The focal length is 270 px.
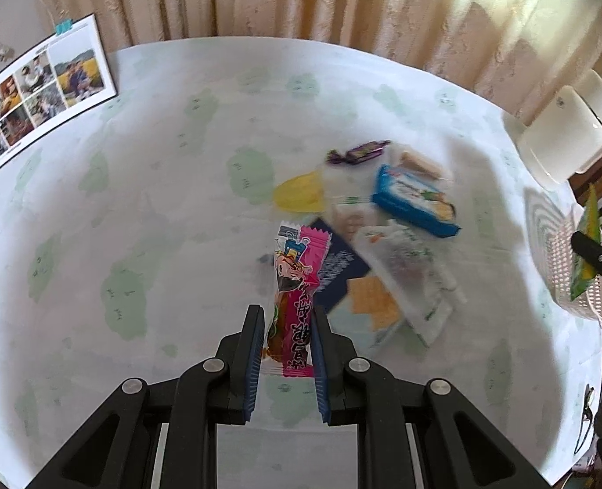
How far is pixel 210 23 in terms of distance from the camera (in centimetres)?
56.0

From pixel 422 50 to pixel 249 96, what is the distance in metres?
0.740

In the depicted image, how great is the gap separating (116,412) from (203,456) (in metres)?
0.029

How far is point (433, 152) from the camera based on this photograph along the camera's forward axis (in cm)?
29.8

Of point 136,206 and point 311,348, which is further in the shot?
point 136,206

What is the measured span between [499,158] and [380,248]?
312 millimetres

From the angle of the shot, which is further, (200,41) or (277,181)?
(200,41)

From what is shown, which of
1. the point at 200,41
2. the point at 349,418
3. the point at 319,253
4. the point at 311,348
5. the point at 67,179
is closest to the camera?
the point at 349,418

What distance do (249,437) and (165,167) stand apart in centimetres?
25.8

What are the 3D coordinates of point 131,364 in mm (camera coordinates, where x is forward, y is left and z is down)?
(169, 134, 96)

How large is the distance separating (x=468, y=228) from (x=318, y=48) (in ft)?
1.024

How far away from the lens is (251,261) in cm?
21.7

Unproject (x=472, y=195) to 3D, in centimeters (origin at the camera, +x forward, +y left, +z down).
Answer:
(28.3, -21.4, -6.1)

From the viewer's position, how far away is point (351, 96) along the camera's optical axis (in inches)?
12.48

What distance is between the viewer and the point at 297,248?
122 mm

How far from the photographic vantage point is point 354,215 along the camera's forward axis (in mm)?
239

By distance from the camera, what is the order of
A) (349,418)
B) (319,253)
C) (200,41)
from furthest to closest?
1. (200,41)
2. (319,253)
3. (349,418)

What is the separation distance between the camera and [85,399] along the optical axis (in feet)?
0.481

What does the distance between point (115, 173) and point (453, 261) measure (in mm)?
364

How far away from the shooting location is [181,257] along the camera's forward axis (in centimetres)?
21.0

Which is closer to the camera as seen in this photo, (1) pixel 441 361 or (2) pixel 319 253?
(2) pixel 319 253

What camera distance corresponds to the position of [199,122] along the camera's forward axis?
0.881 feet

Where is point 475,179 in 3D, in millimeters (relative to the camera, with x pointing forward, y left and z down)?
(295, -230, -85)
